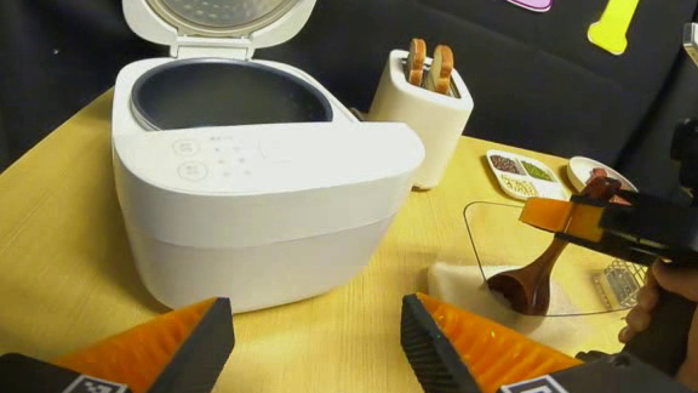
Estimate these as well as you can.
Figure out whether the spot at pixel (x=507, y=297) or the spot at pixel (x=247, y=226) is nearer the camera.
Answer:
Out of the spot at pixel (x=247, y=226) and the spot at pixel (x=507, y=297), closest to the camera is the spot at pixel (x=247, y=226).
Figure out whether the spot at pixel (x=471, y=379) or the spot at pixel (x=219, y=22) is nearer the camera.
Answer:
Out of the spot at pixel (x=219, y=22) and the spot at pixel (x=471, y=379), closest to the camera is the spot at pixel (x=471, y=379).
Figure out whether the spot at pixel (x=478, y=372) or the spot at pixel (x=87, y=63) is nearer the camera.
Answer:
Out of the spot at pixel (x=87, y=63) and the spot at pixel (x=478, y=372), closest to the camera is the spot at pixel (x=478, y=372).
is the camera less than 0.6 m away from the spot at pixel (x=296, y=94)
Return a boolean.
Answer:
True
